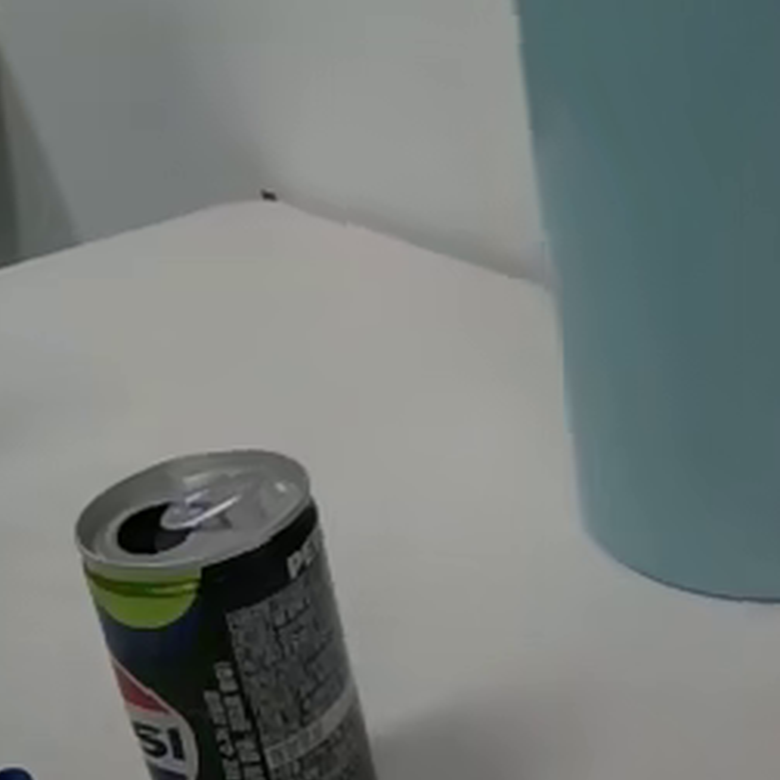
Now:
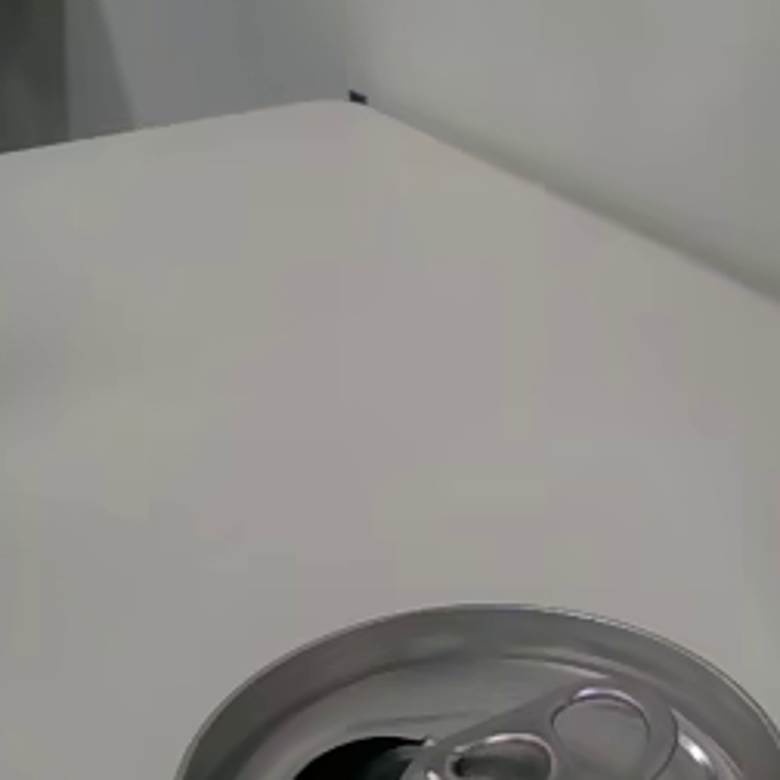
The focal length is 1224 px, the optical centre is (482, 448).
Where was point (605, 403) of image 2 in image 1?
[454, 382]
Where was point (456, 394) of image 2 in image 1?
[346, 390]
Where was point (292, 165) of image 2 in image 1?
[217, 252]
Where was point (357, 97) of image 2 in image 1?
[267, 195]
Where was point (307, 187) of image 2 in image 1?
[230, 266]
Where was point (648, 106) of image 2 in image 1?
[481, 170]
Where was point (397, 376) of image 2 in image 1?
[304, 384]
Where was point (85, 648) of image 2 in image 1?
hidden
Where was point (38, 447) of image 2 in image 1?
[45, 461]
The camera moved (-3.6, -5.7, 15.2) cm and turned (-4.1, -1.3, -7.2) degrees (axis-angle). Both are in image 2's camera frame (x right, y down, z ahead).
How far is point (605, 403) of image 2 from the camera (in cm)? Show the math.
Match in image 1: (454, 382)
Lens distortion: small
With the camera's turn undone = (454, 382) rotated by (4.1, 1.3, 7.2) degrees = (496, 293)
Shift in y = 293 - 403 = -110 px
Pixels from centre = 293 - 448 = -155 px
Depth = (focal length · move down - pixels from centre · move ahead) / shift = (1224 · (-5.7) - (-155) · 15.2) / (-110) = (-6976.8 - (-2356)) / (-110) = -4620.8 / (-110) = 42.0 cm
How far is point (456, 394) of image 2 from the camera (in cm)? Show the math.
Match in image 1: (346, 390)
Lens distortion: small
With the camera's turn undone = (346, 390) rotated by (4.1, 1.3, 7.2) degrees = (387, 287)
Shift in y = 287 - 394 = -107 px
Pixels from centre = 287 - 448 = -161 px
Depth = (focal length · move down - pixels from centre · move ahead) / shift = (1224 · (-5.7) - (-161) · 15.2) / (-107) = (-6976.8 - (-2447.2)) / (-107) = -4529.6 / (-107) = 42.3 cm
